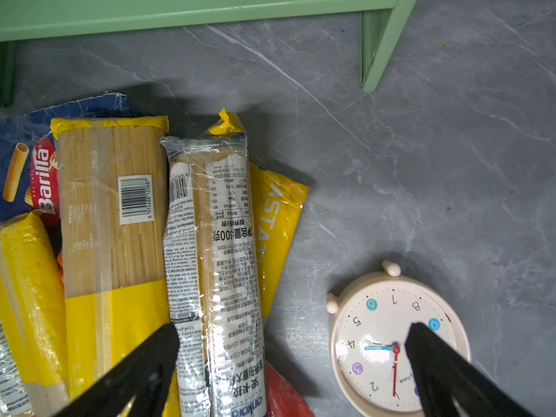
If this image were spun half a turn, would the gripper appear left of the clock?
no
For a person standing where the camera is and facing the same way, which hand, left or right, is farther from the clock?
left
